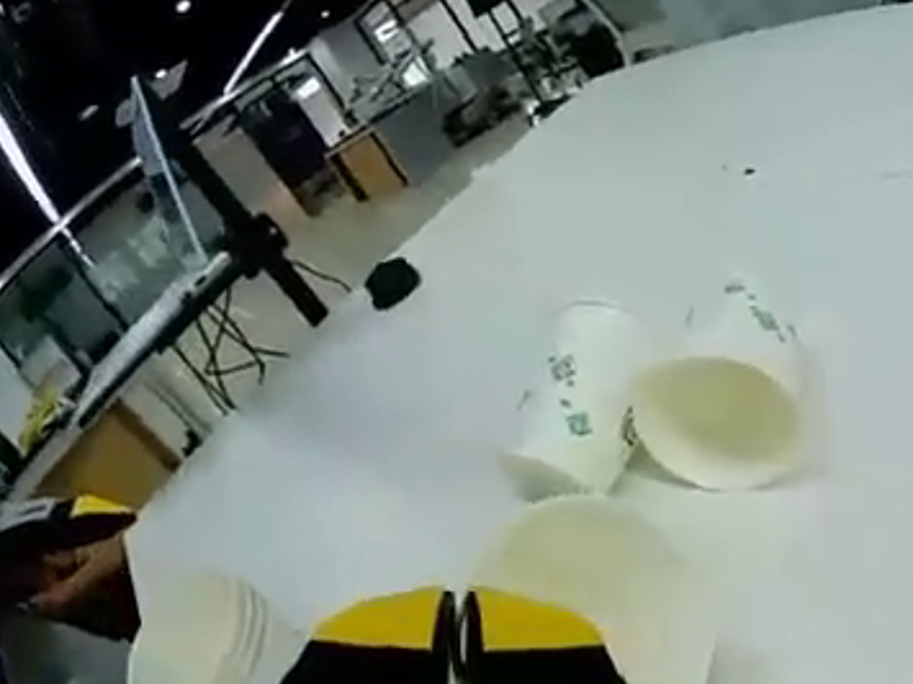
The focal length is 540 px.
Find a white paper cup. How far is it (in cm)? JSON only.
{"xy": [572, 448], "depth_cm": 22.3}
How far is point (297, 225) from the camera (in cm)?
584.5
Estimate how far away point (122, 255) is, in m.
5.130
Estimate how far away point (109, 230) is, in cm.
503.1
